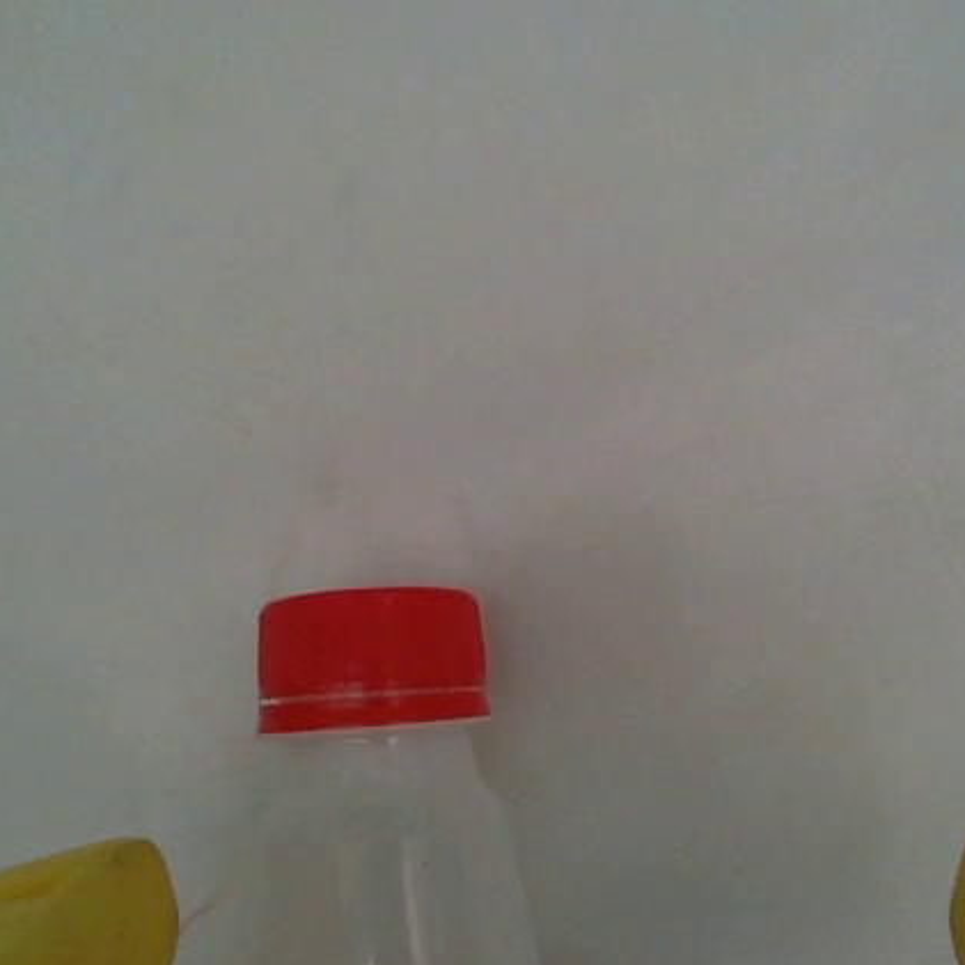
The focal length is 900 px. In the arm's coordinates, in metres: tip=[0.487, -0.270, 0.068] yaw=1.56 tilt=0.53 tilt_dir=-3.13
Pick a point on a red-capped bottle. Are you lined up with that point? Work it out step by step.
Red-capped bottle: pixel (386, 872)
Going straight down, the gripper lands at: (564, 802)
Gap right in the picture ≈ -0.022 m
Gap up in the picture ≈ -0.004 m
Picture right, in the arm's axes = (cos(yaw), sin(yaw)) = (cos(1.56), sin(1.56)) = (0.011, 1.000)
Picture up, in the arm's axes = (-sin(yaw), cos(yaw)) = (-1.000, 0.011)
Move = gap right · picture right + gap up · picture up = -0.022 · (0.011, 1.000) + (-0.004) · (-1.000, 0.011) = (0.004, -0.022) m
Target = tip + move = (0.487, -0.270) + (0.004, -0.022) = (0.491, -0.292) m
Length of the move = √(0.004² + (-0.022)²) = 0.022 m
Lined up (within 0.02 m)? 0.022 ≥ 0.02, so no
